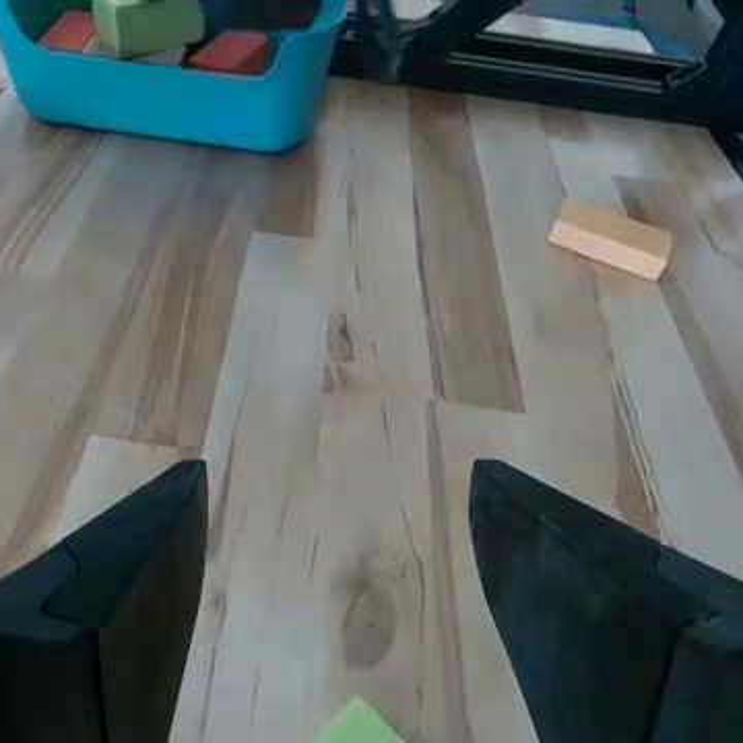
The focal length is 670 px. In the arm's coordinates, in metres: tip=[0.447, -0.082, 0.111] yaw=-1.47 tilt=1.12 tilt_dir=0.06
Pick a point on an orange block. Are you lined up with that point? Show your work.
Orange block: at (599, 234)
Going straight down, the gripper lands at: (283, 728)
Error right in the picture ≈ 0.167 m
Error up in the picture ≈ 0.244 m
Picture right, in the arm's axes = (cos(yaw), sin(yaw)) = (cos(-1.47), sin(-1.47)) = (0.101, -0.995)
Picture up, in the arm's axes = (-sin(yaw), cos(yaw)) = (0.995, 0.101)
Move = error right × picture right + error up × picture up = 0.167 × (0.101, -0.995) + 0.244 × (0.995, 0.101) = (0.260, -0.142) m
New position = tip + move = (0.447, -0.082) + (0.260, -0.142) = (0.707, -0.224) m
Length of the move = √(0.260² + (-0.142)²) = 0.296 m
Lined up (within 0.02 m)? 0.296 ≥ 0.02, so no
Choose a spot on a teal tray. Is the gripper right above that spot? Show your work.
Teal tray: at (242, 112)
Going straight down, the gripper lands at: (283, 728)
Error right in the picture ≈ -0.029 m
Error up in the picture ≈ 0.293 m
Picture right, in the arm's axes = (cos(yaw), sin(yaw)) = (cos(-1.47), sin(-1.47)) = (0.101, -0.995)
Picture up, in the arm's axes = (-sin(yaw), cos(yaw)) = (0.995, 0.101)
Move = error right × picture right + error up × picture up = -0.029 × (0.101, -0.995) + 0.293 × (0.995, 0.101) = (0.289, 0.058) m
New position = tip + move = (0.447, -0.082) + (0.289, 0.058) = (0.736, -0.024) m
Length of the move = √(0.289² + 0.058²) = 0.295 m
Lined up (within 0.02 m)? 0.295 ≥ 0.02, so no
